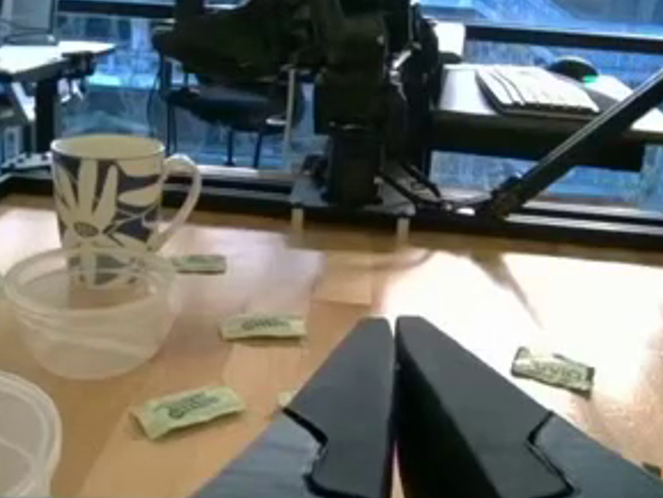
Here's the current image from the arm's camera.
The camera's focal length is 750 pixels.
> I need to know which is nearer the camera, the point at x=450, y=462 or the point at x=285, y=5.
The point at x=450, y=462
> Tell me the distance between the point at x=450, y=462 and the point at x=505, y=79. (Unit: inches) A rough figure will do. Write numbers in words.
Fifty inches
> What's the range from the camera to the point at x=505, y=79? (Unit: inches) A rough figure will do. Write numbers in words.
Fifty inches
